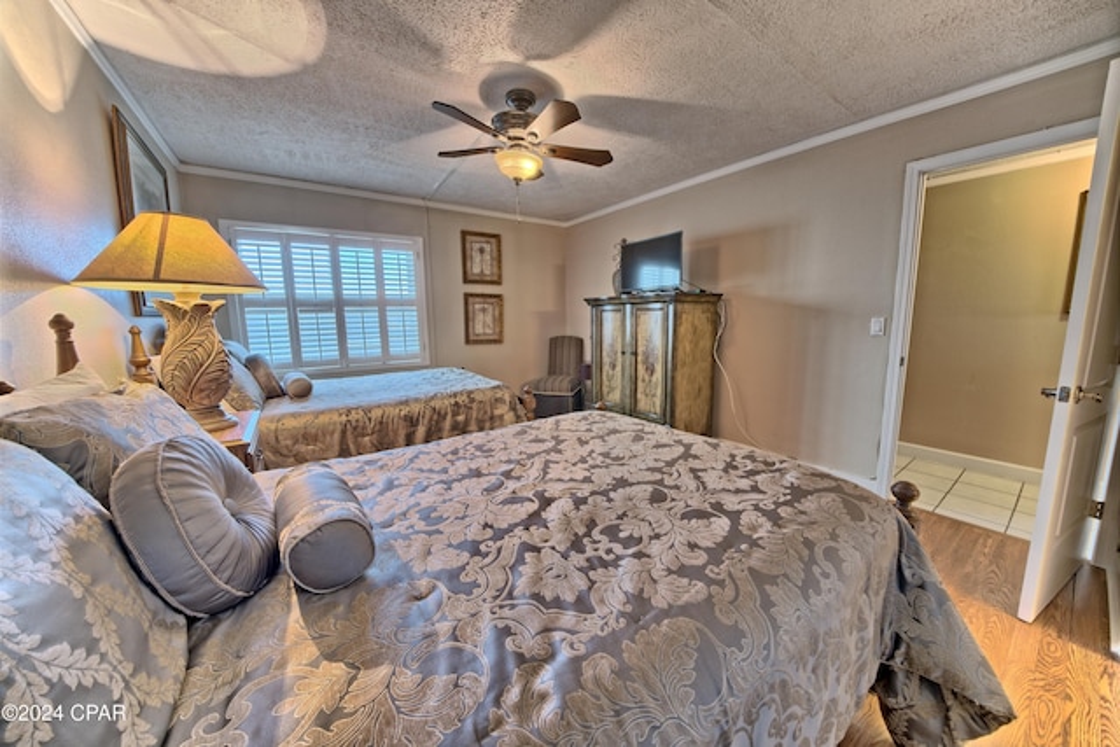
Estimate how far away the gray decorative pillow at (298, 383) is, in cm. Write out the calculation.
Edge pixels: (280, 385), (312, 385)
Real size ≈ 21.8 cm
Apparent size = 312 − 280 = 32 px
Focal length ≈ 410 px
Distance from the camera = focal length × real size / apparent size = 410 × 21.8 / 32 = 279.3 cm
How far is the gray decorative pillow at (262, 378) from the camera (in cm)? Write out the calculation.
Edge pixels: (249, 353), (279, 397)
Real size ≈ 37.0 cm
Apparent size = √((279 − 249)² + (397 − 353)²) = 53 px
Distance from the camera = focal length × real size / apparent size = 410 × 37.0 / 53 = 286.2 cm
